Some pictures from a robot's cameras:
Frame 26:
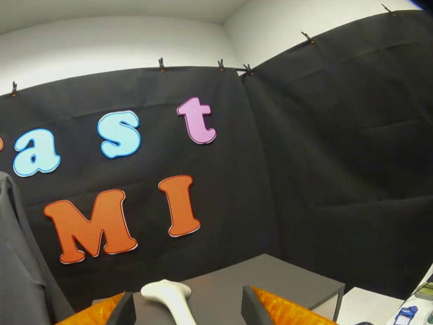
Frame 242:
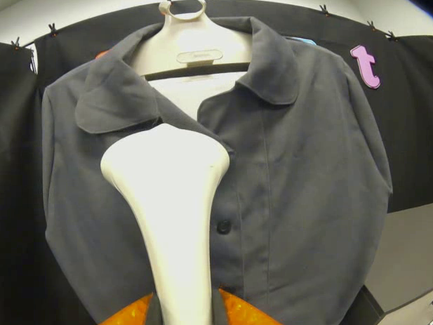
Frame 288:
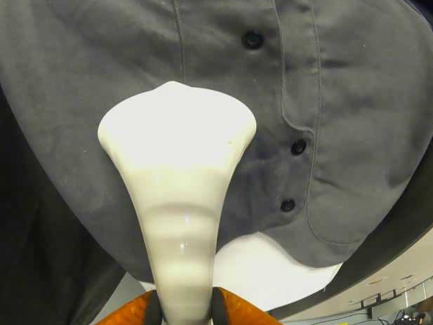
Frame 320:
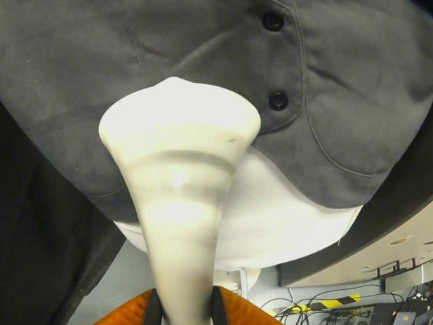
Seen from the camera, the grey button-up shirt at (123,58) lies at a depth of 5.4 in.
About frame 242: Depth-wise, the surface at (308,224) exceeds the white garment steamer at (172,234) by 5.5 in.
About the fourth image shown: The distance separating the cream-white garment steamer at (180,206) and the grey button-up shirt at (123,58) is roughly 4.8 in.
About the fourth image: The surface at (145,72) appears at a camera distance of 5.8 in.
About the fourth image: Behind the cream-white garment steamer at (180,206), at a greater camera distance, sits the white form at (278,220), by 4.8 in.
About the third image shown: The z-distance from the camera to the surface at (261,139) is 7.2 in.
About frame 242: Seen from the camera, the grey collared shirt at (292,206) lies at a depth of 10.1 in.
